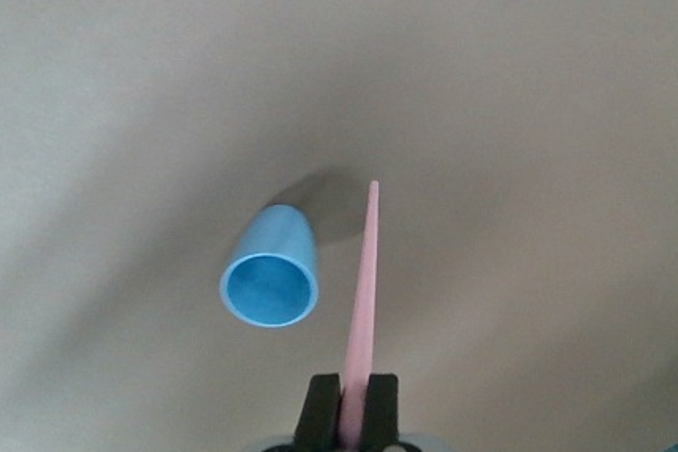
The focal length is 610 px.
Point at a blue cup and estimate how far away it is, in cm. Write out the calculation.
Position in the image: (270, 277)
Opposite edges: (252, 323), (305, 217)
Span in pixels = sqrt((305 - 252)**2 + (323 - 217)**2) = 119 px
True span ~ 10.7 cm
Depth = focal length * true span / span in pixels = 610 * 10.7 / 119 = 54.8 cm
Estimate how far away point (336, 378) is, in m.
0.156
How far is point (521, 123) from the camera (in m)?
0.572
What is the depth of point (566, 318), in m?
0.685
